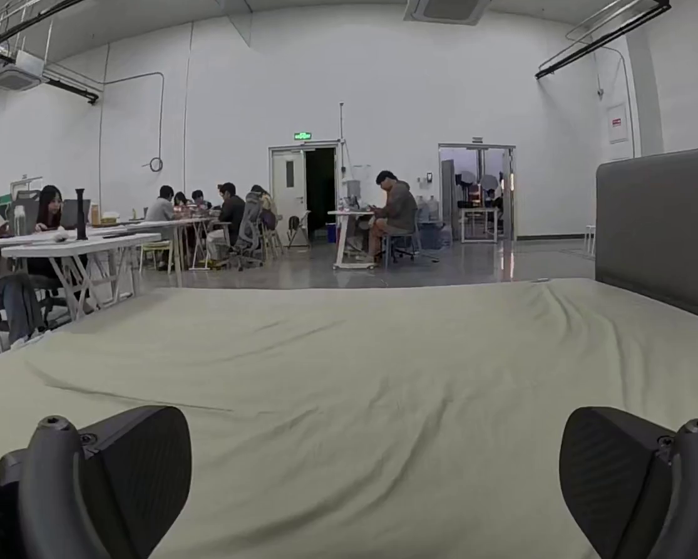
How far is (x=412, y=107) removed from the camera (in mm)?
6556

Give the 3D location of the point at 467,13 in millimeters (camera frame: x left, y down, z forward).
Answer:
(-1438, -3257, 3399)

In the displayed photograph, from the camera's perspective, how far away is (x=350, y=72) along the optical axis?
6.447 metres

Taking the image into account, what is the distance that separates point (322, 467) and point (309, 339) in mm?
471

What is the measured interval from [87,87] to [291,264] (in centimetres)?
720.7

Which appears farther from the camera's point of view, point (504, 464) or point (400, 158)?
point (400, 158)

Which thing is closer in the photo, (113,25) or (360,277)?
(360,277)

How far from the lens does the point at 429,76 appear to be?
6.403m

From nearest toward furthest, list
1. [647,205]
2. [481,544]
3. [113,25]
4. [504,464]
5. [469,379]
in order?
[481,544]
[504,464]
[469,379]
[647,205]
[113,25]

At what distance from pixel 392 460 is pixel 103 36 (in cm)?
1011.1

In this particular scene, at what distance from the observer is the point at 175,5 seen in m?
5.403

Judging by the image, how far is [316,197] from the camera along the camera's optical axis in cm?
715.6

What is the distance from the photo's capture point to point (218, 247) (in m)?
4.742

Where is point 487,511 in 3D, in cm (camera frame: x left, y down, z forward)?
(-14.7, 26.2, 32.7)

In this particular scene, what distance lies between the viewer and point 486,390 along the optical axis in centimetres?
59.3

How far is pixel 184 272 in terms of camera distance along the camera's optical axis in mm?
4726

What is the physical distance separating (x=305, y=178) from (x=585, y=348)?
682.9 centimetres

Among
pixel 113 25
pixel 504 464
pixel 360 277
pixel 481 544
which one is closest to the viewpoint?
pixel 481 544

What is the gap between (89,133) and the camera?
22.201ft

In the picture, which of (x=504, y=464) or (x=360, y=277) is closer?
(x=504, y=464)

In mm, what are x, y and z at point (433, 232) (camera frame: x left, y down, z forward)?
(-1476, -804, 6068)

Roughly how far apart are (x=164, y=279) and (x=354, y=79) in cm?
526.7

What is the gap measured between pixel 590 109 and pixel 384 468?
29.470ft
